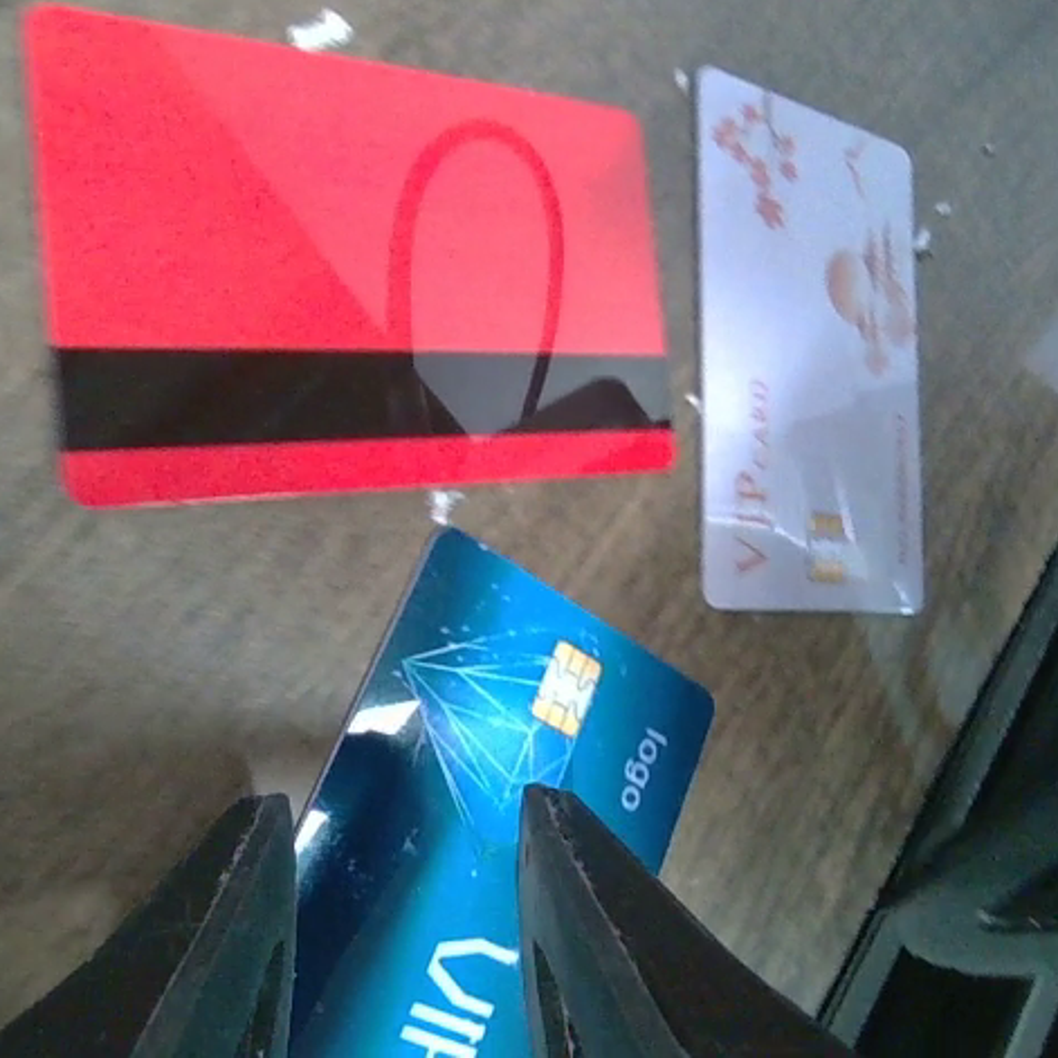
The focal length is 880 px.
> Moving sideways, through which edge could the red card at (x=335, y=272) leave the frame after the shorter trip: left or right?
left
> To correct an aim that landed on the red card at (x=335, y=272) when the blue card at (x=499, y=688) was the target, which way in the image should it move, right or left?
right
